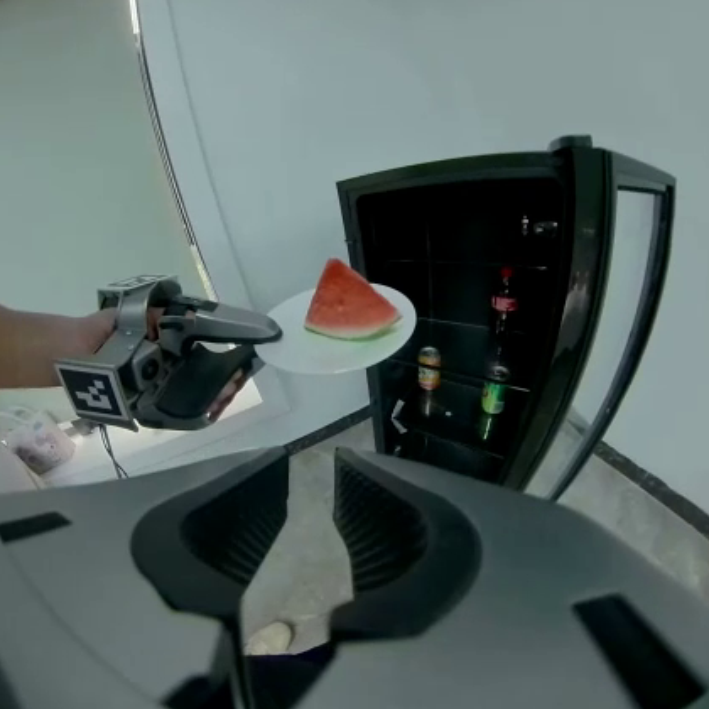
the red watermelon slice at (346, 308) grip opening	4.8 centimetres.
the red watermelon slice at (346, 308) estimated length	6.8 centimetres.
distance camera to the white plate at (303, 350)	21.0 centimetres.
